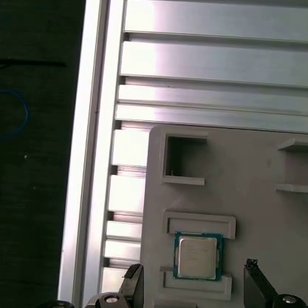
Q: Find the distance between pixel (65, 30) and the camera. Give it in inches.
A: Approx. 47.1 in
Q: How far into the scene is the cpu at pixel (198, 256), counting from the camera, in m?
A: Approx. 0.224 m
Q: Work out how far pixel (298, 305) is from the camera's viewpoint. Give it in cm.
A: Approx. 9.7 cm
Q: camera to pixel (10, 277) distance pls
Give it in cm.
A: Approx. 114.7 cm
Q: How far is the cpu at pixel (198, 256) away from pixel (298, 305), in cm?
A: Approx. 13.1 cm
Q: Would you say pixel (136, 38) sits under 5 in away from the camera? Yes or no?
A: No
